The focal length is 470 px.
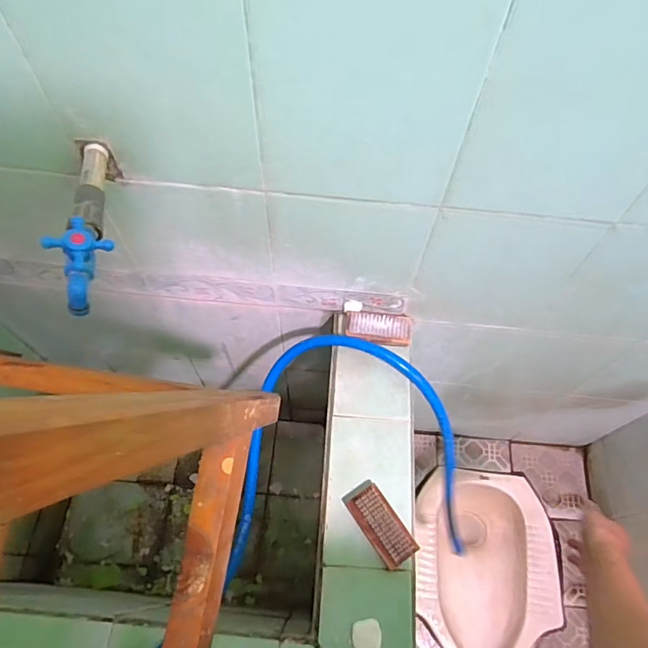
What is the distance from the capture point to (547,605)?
1088 millimetres

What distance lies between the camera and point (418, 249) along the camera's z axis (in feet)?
2.048

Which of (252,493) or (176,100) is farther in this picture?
(252,493)

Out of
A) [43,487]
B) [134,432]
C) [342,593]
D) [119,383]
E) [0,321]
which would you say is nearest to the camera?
[43,487]

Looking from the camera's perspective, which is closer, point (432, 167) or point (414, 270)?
point (432, 167)

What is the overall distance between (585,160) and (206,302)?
55.7 centimetres

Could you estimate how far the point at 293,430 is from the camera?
127.3cm

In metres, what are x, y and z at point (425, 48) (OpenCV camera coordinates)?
(0.086, -0.232, 0.423)

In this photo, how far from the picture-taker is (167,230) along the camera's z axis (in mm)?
637

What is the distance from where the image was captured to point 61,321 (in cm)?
92.4

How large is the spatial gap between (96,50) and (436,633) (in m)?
1.243

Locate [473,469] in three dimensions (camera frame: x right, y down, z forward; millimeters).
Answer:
(408, 399, 1260)

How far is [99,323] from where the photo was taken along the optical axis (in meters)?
0.919

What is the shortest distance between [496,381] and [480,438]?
1.096 ft

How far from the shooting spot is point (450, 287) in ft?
2.308

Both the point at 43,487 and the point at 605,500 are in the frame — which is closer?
the point at 43,487

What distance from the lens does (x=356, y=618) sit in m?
0.551

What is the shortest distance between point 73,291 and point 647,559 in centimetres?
123.6

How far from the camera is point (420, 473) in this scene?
1239 mm

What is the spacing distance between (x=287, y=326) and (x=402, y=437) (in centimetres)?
28.4

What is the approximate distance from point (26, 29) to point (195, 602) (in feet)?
1.644

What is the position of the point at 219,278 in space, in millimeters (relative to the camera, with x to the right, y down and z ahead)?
(-158, -66, 725)

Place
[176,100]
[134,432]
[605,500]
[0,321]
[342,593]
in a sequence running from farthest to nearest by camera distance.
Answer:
1. [605,500]
2. [0,321]
3. [342,593]
4. [176,100]
5. [134,432]
